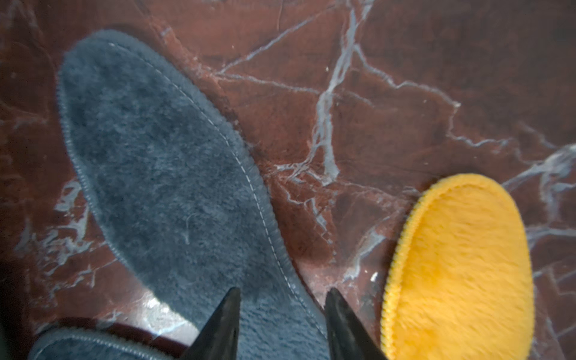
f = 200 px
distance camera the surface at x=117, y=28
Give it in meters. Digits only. 0.094
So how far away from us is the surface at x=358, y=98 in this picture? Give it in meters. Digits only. 0.099
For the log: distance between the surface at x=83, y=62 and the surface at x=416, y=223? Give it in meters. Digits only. 0.175
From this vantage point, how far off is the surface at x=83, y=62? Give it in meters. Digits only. 0.093
